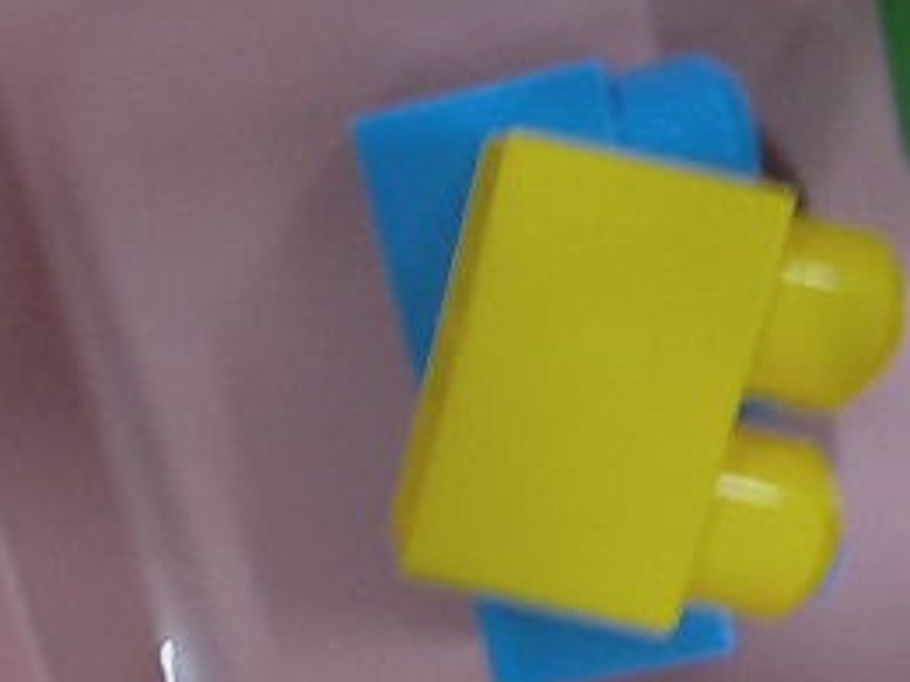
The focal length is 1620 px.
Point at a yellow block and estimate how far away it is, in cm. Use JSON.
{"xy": [631, 292], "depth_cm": 22.8}
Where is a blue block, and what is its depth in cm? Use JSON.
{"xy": [684, 113], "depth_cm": 25.7}
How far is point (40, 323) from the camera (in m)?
0.303
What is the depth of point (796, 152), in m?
0.286
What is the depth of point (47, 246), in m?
0.300
